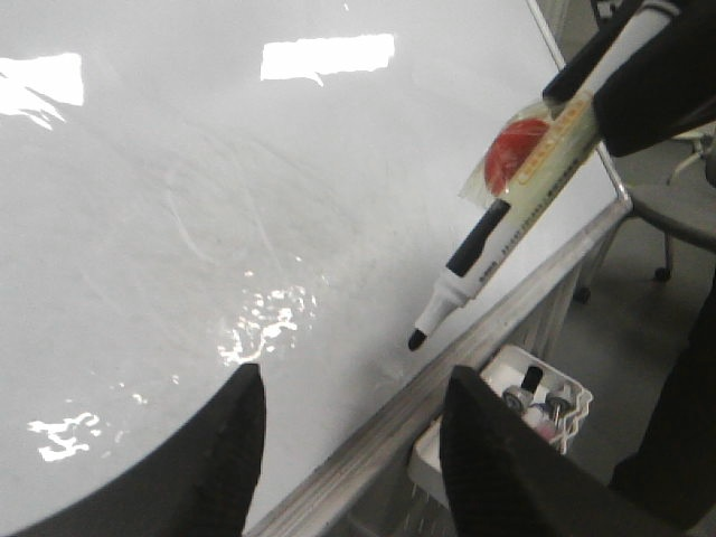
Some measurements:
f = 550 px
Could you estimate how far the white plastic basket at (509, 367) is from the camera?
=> 58.3 centimetres
